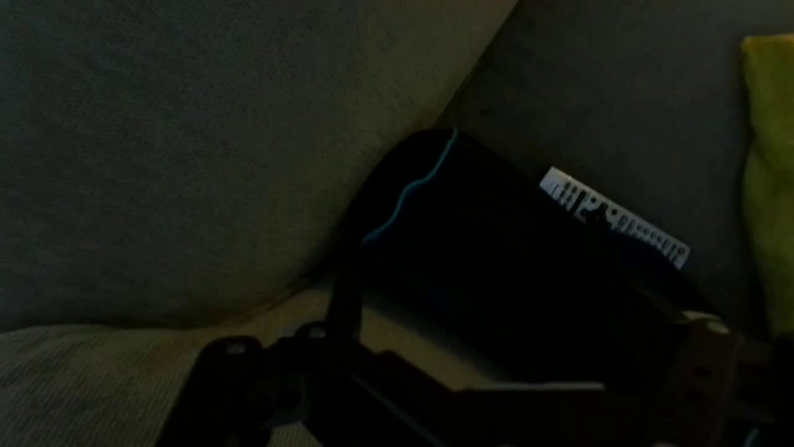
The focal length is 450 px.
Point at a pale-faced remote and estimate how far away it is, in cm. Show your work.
Location: (616, 217)
Edge pixels: (542, 178), (686, 263)
Size in pixels = √((686 - 542)² + (263 - 178)²) = 167 px
Physical size ≈ 18.3 cm
Distance from the camera = focal length × physical size / size in pixels = 450 × 18.3 / 167 = 49.3 cm
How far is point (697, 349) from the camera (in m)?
0.102
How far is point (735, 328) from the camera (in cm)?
51.0
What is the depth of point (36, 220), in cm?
25.9
